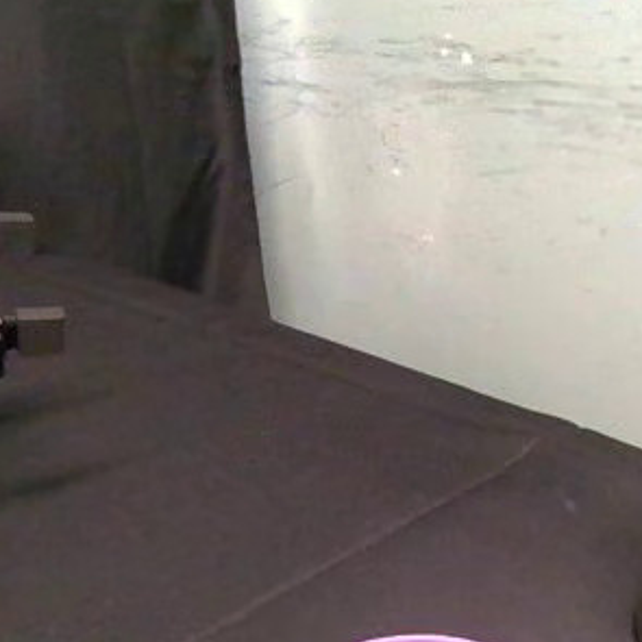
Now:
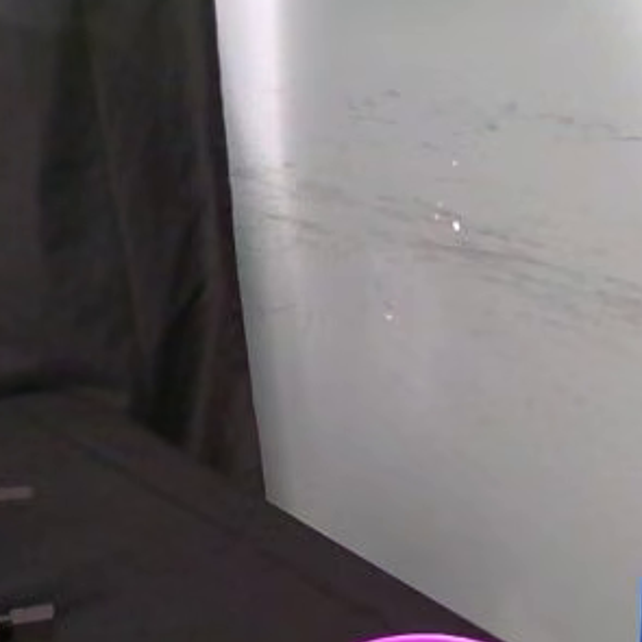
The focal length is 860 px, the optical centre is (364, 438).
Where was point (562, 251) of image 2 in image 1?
[582, 65]
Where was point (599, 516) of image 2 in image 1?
[627, 354]
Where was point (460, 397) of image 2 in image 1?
[476, 247]
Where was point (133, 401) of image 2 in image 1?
[135, 268]
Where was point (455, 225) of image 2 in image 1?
[465, 56]
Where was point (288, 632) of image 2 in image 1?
[310, 415]
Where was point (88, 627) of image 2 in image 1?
[94, 416]
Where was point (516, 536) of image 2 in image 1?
[539, 390]
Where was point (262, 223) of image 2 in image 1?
[263, 91]
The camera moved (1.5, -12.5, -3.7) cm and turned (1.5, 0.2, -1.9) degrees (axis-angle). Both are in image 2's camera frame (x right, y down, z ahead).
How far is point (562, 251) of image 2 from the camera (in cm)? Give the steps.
Same point in image 1: (582, 65)
Lens distortion: small
With the camera's turn undone = (582, 65) rotated by (-1.5, -0.2, 1.9) degrees = (588, 99)
Parallax in y = 99 − 251 = -152 px
Pixels from centre = 99 − 438 = -339 px
Depth = (focal length × move down − pixels from centre × move ahead) ÷ parallax = (860 × (-12.5) − (-339) × (-3.7)) ÷ (-152) = (-10750 − 1254.3) ÷ (-152) = -12004.3 ÷ (-152) = 79.0 cm
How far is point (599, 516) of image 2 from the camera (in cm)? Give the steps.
Same point in image 1: (627, 354)
Lens distortion: small
With the camera's turn undone = (627, 354) rotated by (-1.5, -0.2, 1.9) degrees = (625, 385)
Parallax in y = 385 − 516 = -131 px
Pixels from centre = 385 − 438 = -53 px
Depth = (focal length × move down − pixels from centre × move ahead) ÷ parallax = (860 × (-12.5) − (-53) × (-3.7)) ÷ (-131) = (-10750 − 196.1) ÷ (-131) = -10946.1 ÷ (-131) = 83.6 cm
